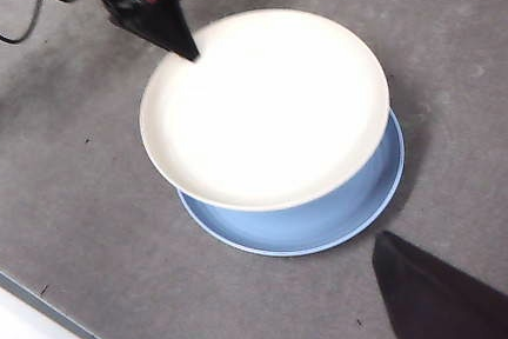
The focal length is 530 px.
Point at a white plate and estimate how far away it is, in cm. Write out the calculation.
Pixel: (263, 106)
Edges: (140, 110), (388, 110)
Size in the image = 388 - 140 = 248 px
Real size: about 19.5 cm
Distance = focal length * real size / size in the image = 530 * 19.5 / 248 = 41.7 cm
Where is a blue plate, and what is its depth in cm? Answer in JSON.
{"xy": [334, 223], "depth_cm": 43.6}
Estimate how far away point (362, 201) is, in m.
0.439
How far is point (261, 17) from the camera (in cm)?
45.9
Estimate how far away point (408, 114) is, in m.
0.483
